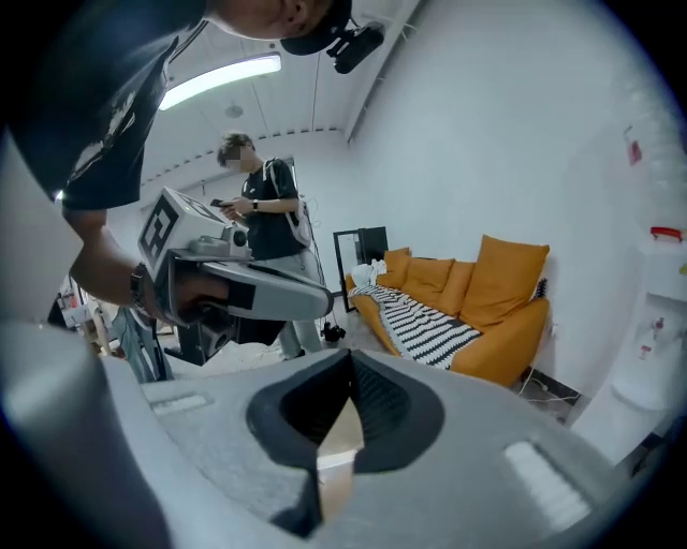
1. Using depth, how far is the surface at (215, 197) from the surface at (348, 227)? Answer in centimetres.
About 268.7 cm, straight-line.
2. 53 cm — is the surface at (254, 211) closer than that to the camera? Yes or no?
no
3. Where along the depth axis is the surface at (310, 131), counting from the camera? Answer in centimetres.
Estimated at 238.6 cm.
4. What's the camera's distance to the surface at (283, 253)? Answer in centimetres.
Close to 106.4 cm.
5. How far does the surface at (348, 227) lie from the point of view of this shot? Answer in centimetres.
Roughly 291.2 cm.
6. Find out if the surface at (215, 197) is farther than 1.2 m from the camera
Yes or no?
yes
